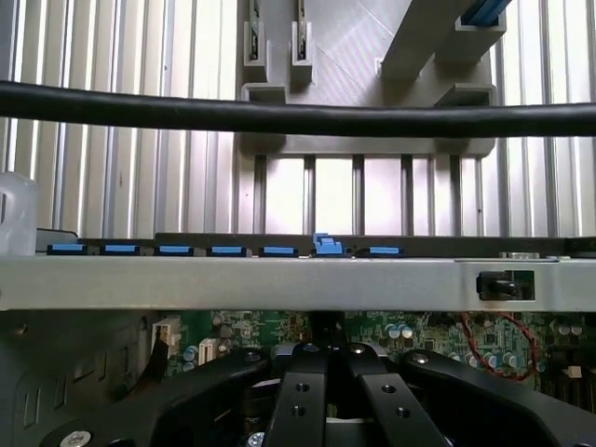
Give me the depth of the spot at (434, 234). Answer in a sentence.
It's 29.4 cm away.
How far does the spot at (121, 277) lie from the point of view of this shot? Tell me briefly.
Roughly 11.5 cm.
From the spot at (146, 169), how far is the spot at (441, 340)? Tell me briefly.
Estimated: 26.1 cm.
Length of the straight line joining the spot at (121, 277) and the spot at (223, 363)? Tell me briefly.
4.3 cm
what is distance of the spot at (441, 340) to the camera
Tell me briefly.
Maybe 26.7 cm.
